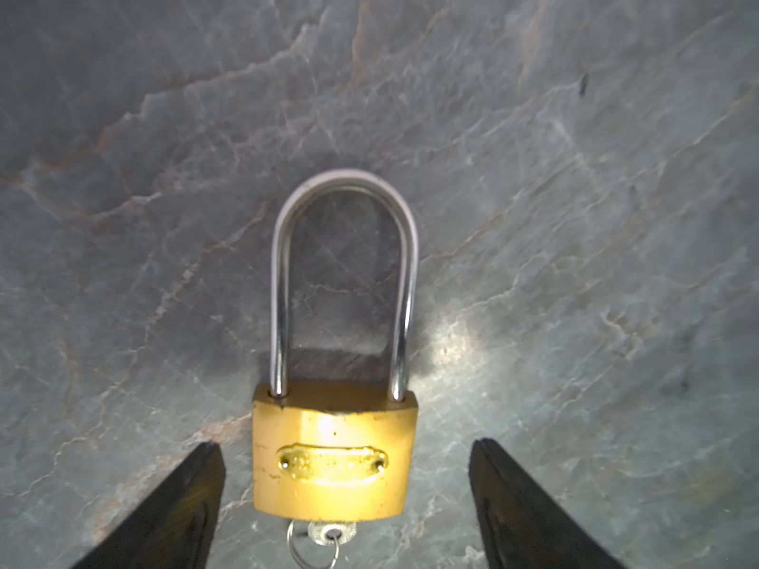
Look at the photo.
Considering only the image's vertical axis, to reach the shackle near (364,186), which way does the brass padlock near (332,431) need to move?
A) up B) down
Answer:
A
Does the gripper overshoot the shackle near (364,186) with its fingertips when it advances 3.6 inches in its pointing direction?
A) Yes B) No
Answer:
A
